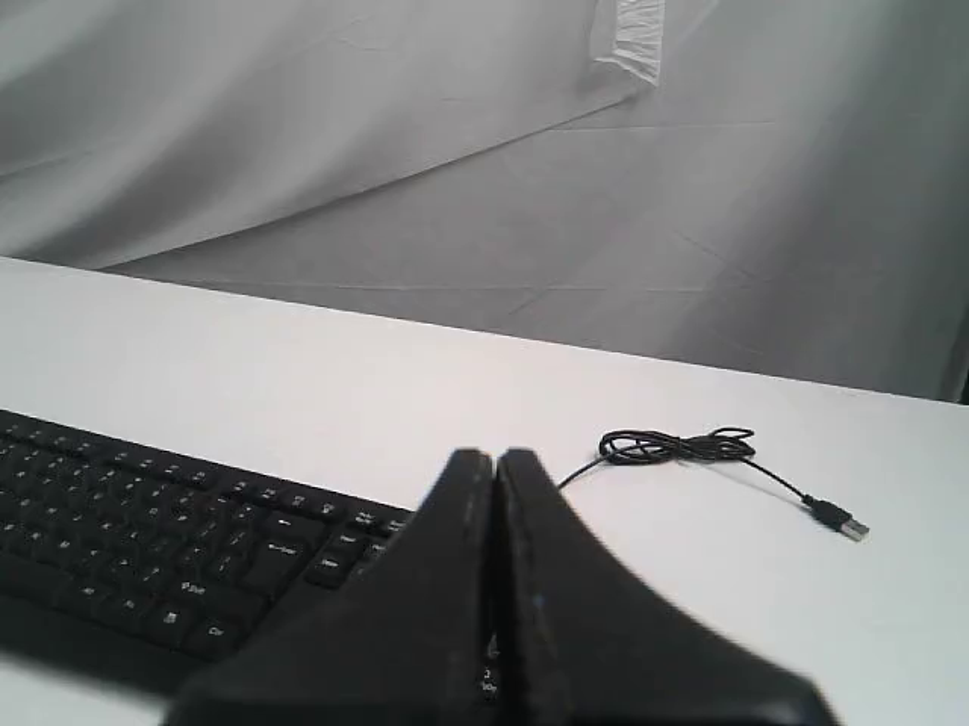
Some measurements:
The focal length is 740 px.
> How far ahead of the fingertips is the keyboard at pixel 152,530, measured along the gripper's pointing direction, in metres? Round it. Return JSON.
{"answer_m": 0.24}
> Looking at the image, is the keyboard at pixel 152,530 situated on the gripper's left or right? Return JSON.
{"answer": "left"}
